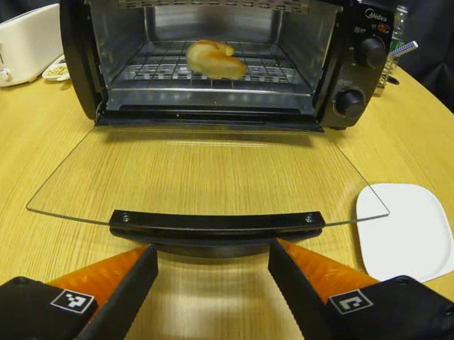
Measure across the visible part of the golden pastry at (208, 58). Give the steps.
True size: about 6.3 cm
Edges: (185, 58), (240, 60)
Apparent size = sqrt((240 - 185)^2 + (60 - 58)^2) = 55 px
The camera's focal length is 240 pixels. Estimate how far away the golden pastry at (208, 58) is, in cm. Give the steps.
Distance from the camera = focal length * true size / apparent size = 240 * 6.3 / 55 = 27.5 cm
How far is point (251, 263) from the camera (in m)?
0.171
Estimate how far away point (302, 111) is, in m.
0.266
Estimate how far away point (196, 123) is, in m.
0.262
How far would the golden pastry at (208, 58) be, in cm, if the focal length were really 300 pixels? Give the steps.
Distance from the camera = focal length * true size / apparent size = 300 * 6.3 / 55 = 34.4 cm
